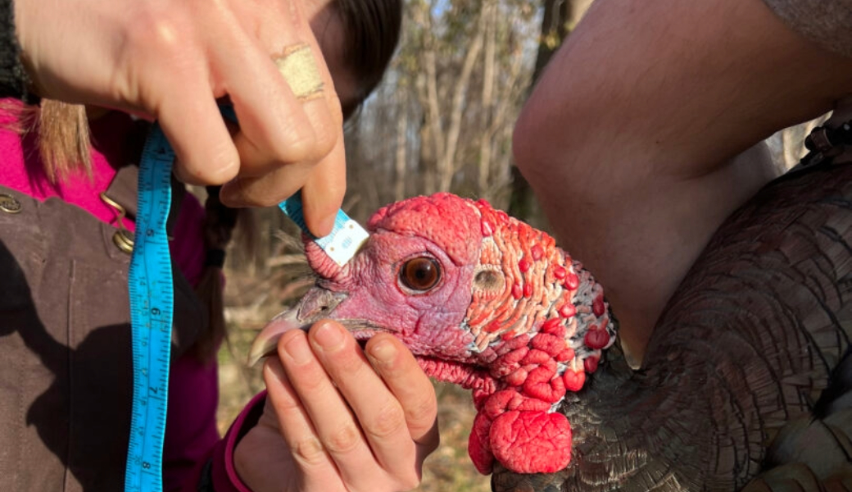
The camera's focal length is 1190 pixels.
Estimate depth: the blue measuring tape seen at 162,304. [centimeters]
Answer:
approx. 44 centimeters
